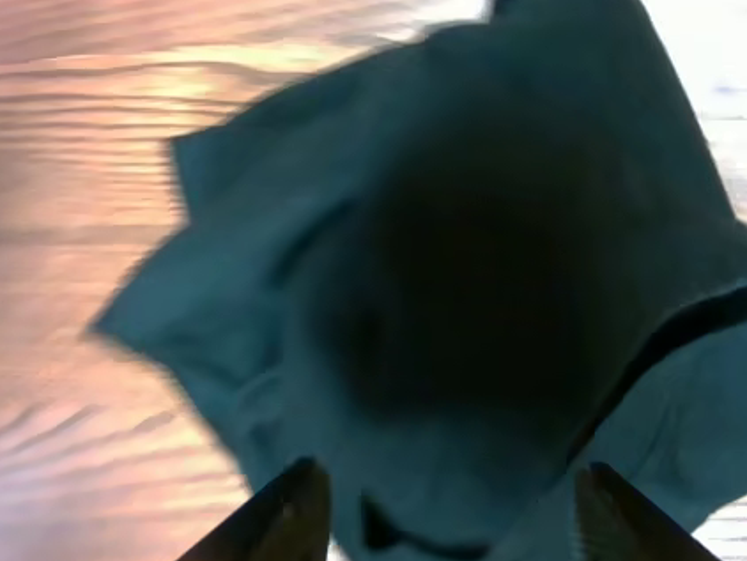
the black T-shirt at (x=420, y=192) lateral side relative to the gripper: left
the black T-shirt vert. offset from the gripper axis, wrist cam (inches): up: 0.4
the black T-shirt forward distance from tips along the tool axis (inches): 5.7
